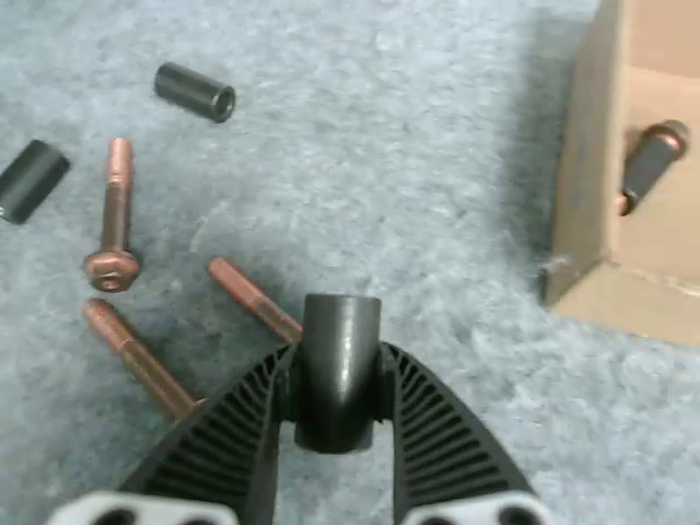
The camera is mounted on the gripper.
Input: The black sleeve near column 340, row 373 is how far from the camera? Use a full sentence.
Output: Looking through the camera, the black sleeve near column 340, row 373 is about 12 cm away.
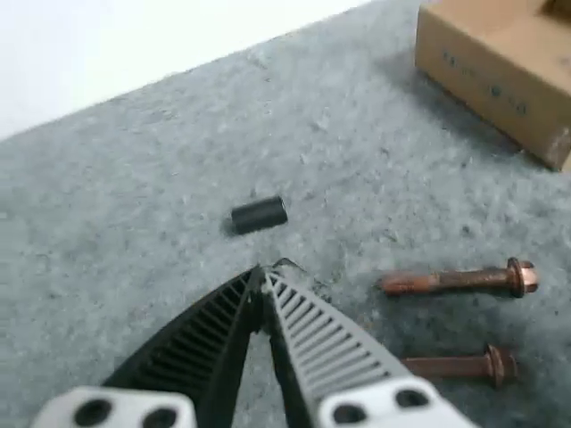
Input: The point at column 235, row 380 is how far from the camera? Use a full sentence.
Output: Looking through the camera, the point at column 235, row 380 is about 10 cm away.
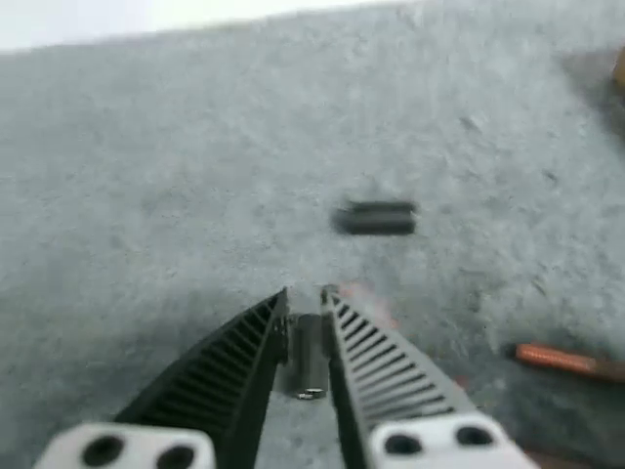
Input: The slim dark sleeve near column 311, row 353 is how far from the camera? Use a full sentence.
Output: Looking through the camera, the slim dark sleeve near column 311, row 353 is about 19 cm away.
